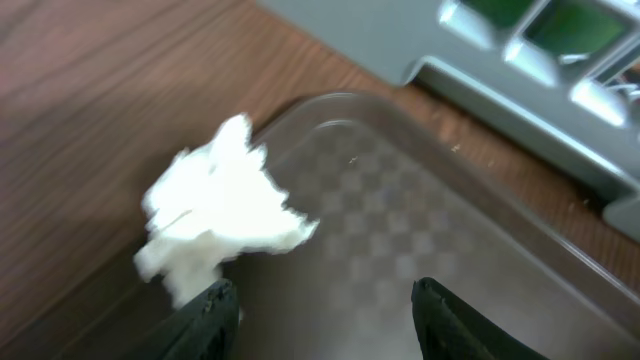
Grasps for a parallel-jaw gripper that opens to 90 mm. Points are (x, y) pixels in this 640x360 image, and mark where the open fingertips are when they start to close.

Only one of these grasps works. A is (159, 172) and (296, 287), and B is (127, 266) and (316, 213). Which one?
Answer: B

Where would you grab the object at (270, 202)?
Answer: [[112, 254], [291, 180]]

